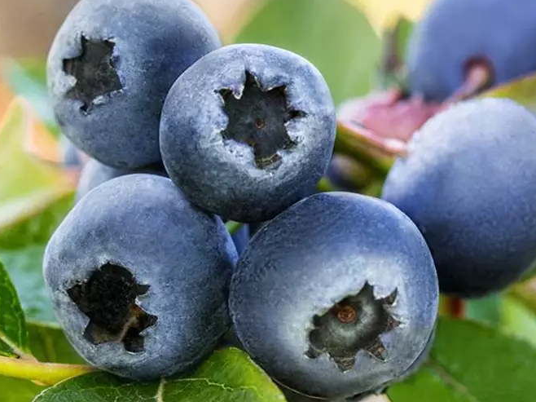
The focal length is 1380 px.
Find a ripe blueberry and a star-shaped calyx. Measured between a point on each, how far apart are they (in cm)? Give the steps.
Ripe blueberry: at (141, 278), depth ≈ 10.8 cm
Star-shaped calyx: at (259, 120), depth ≈ 11.0 cm
Gap across the image ≈ 1.5 cm
Depth gap = 11.0 - 10.8 = 0.2 cm
Straight-line distance = sqrt(gap across the image^2 + depth gap^2) = sqrt(1.5^2 + 0.2^2) = 1.5 cm
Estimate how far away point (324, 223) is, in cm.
10.8
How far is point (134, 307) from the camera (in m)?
0.110
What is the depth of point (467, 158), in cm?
12.1
